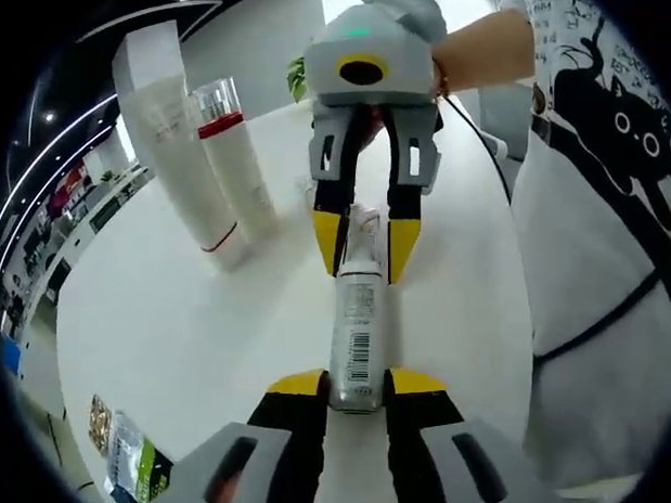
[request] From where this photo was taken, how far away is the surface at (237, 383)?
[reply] roughly 12.7 cm
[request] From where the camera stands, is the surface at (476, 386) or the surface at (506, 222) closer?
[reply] the surface at (476, 386)
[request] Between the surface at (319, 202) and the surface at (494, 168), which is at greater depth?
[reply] the surface at (494, 168)
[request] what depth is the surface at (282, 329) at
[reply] roughly 15.5 cm
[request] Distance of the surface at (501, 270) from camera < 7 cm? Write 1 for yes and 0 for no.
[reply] 0
